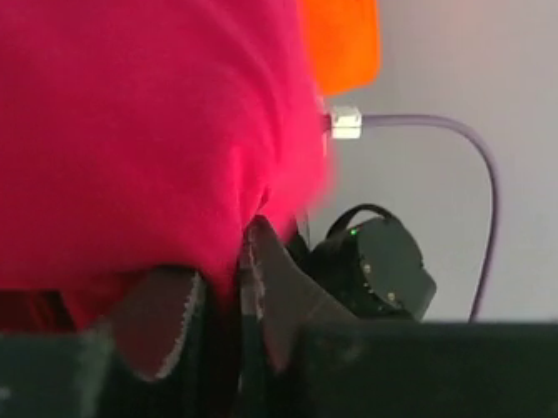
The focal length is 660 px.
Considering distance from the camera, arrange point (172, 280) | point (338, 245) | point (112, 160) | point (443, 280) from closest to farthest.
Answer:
point (172, 280), point (112, 160), point (338, 245), point (443, 280)

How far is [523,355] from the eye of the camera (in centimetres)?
3.5

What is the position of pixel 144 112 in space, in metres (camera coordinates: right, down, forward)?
(-0.027, -0.020, 0.130)

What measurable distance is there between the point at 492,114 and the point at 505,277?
18.1 cm

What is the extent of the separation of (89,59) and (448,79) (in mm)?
645

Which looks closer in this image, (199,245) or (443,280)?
(199,245)

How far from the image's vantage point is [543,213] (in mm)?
705

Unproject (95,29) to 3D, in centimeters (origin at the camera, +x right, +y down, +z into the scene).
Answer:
(-4.0, -3.9, 13.8)

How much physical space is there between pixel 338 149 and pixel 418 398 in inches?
31.20

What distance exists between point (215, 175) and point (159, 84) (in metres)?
0.025

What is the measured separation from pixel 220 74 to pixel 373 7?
58.2 centimetres

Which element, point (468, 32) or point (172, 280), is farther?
point (468, 32)

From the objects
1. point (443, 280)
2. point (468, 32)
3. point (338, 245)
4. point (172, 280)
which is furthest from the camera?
point (443, 280)

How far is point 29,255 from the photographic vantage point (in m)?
0.127

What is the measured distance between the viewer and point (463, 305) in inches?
30.86

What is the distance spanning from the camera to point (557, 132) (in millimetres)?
678

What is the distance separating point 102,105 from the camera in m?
0.130

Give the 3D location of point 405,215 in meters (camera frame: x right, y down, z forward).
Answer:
(0.150, 0.007, 0.794)

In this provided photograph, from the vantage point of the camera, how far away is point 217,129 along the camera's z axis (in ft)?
0.433

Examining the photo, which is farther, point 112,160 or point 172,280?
point 112,160

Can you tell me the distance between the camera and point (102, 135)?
0.127m

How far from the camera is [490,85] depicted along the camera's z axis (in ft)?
2.309
